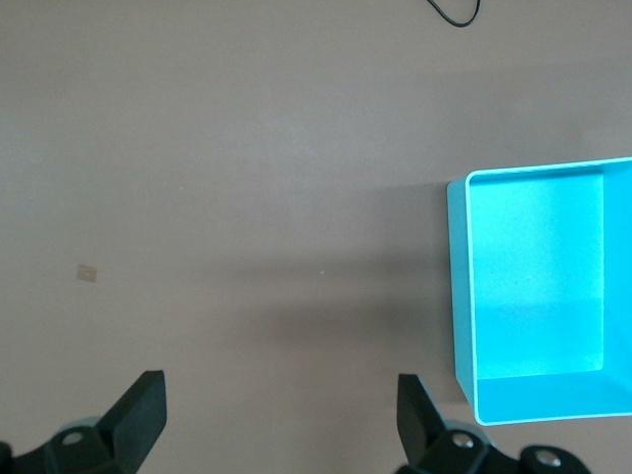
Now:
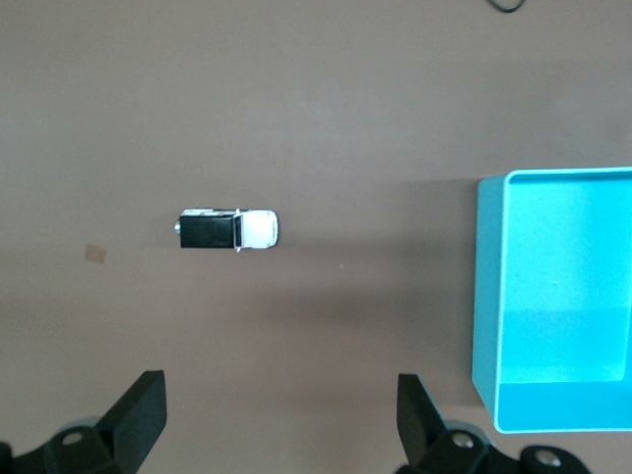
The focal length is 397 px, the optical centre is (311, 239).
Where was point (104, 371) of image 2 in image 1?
[99, 387]
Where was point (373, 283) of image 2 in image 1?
[353, 287]
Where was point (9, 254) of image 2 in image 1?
[5, 278]
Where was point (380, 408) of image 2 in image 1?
[368, 409]
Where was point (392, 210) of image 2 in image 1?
[366, 217]
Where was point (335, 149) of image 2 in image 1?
[308, 162]
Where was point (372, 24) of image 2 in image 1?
[335, 44]
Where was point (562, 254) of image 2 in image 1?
[532, 250]
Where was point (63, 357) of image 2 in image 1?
[59, 375]
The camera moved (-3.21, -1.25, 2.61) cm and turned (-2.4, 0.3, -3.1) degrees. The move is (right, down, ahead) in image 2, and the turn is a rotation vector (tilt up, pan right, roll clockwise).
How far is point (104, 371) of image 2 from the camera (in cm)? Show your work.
Match in image 1: (99, 387)
Lens distortion: small
With the camera's turn undone = (99, 387) rotated by (2.4, -0.3, 3.1) degrees = (92, 357)
Disparity in y = 357 - 371 = -14 px
Pixels from centre = 357 - 239 = 118 px
Depth = (focal length × move down - pixels from centre × move ahead) / disparity = (397 × (-1.25) - 118 × 2.61) / (-14) = (-496.25 - 307.98) / (-14) = -804.23 / (-14) = 57.4 cm
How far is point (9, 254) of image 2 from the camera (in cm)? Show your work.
Match in image 1: (5, 278)
Lens distortion: small
With the camera's turn undone = (5, 278) rotated by (2.4, -0.3, 3.1) degrees = (1, 245)
Disparity in y = 245 - 254 = -9 px, too small to triangulate
Depth by eye ≈ 55.7 cm
